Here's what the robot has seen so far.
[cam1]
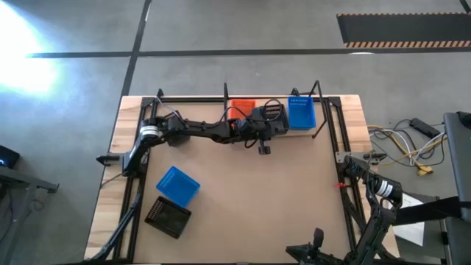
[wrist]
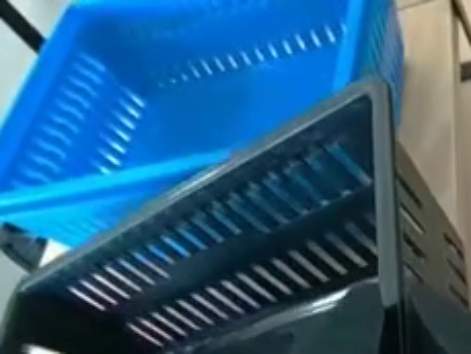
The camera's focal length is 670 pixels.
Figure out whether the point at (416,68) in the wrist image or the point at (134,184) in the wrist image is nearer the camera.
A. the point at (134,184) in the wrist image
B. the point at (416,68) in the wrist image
A. the point at (134,184) in the wrist image
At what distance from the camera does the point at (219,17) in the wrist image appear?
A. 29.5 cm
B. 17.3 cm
A. 29.5 cm
